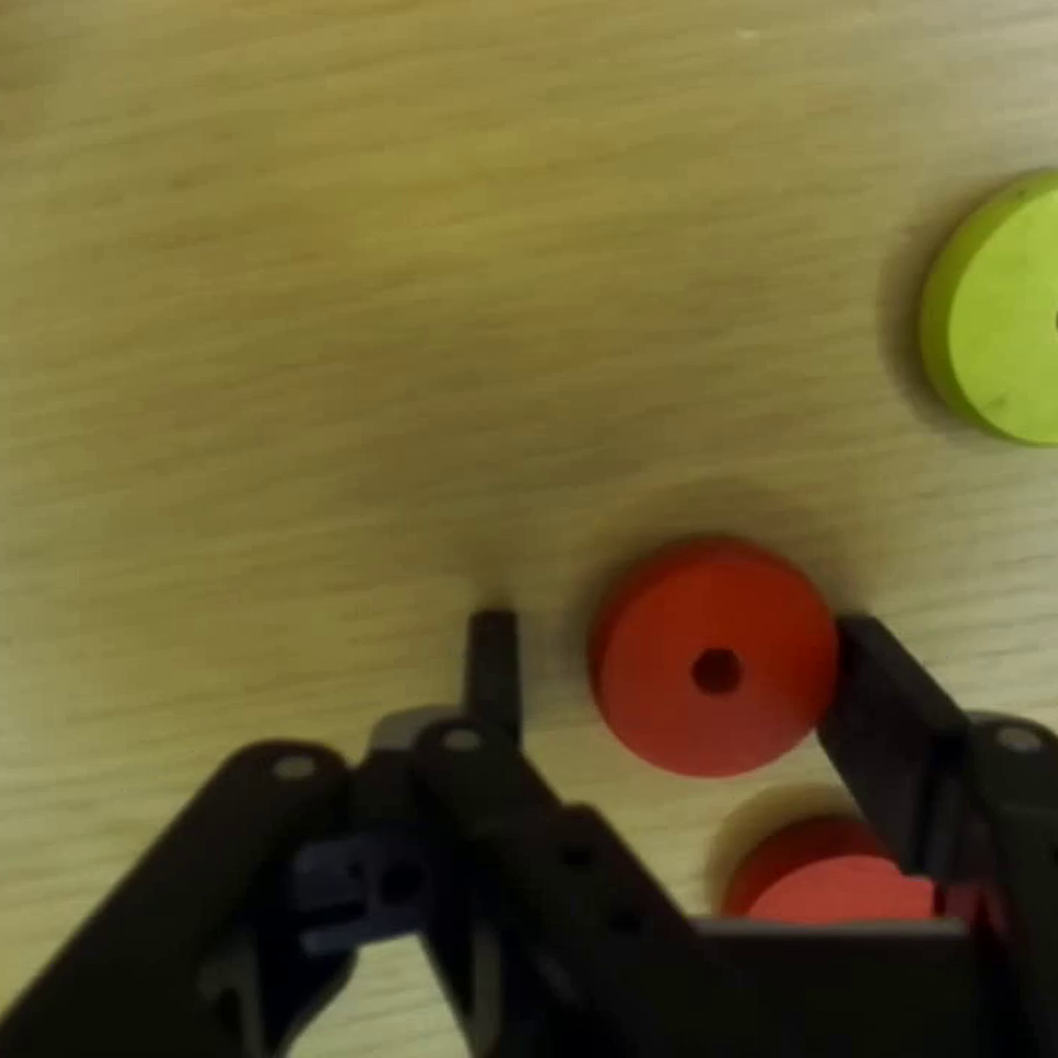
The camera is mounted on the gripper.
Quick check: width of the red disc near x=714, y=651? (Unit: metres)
Looks like 0.03 metres.
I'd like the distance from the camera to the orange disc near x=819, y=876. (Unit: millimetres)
Roughly 172 millimetres.
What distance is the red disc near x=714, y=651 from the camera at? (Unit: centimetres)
Maybe 16 centimetres.
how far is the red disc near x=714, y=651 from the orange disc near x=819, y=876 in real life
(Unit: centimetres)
About 5 centimetres apart.
